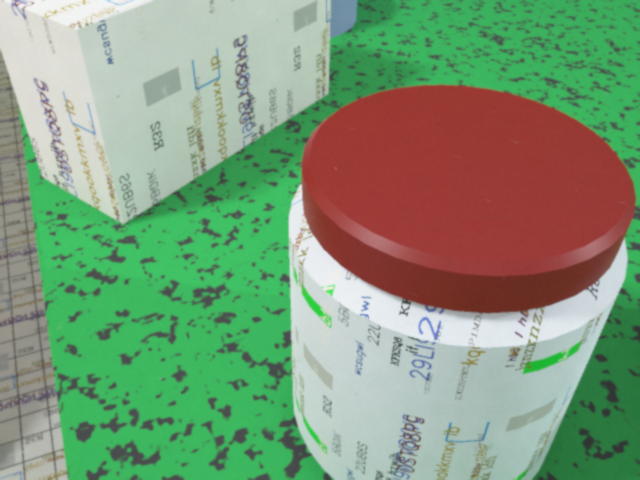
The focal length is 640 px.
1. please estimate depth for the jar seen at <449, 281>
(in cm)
Somewhere near 13.3 cm.
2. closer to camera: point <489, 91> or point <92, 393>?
Point <489, 91> is nearer the lens.
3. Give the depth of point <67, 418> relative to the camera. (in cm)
Estimated at 22.2 cm.
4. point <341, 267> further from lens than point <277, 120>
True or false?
False
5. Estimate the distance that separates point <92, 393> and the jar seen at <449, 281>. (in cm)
Approximately 15.2 cm.
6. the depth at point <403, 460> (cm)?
Depth: 17.3 cm.
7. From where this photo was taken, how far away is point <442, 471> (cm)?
About 17.3 cm from the camera.
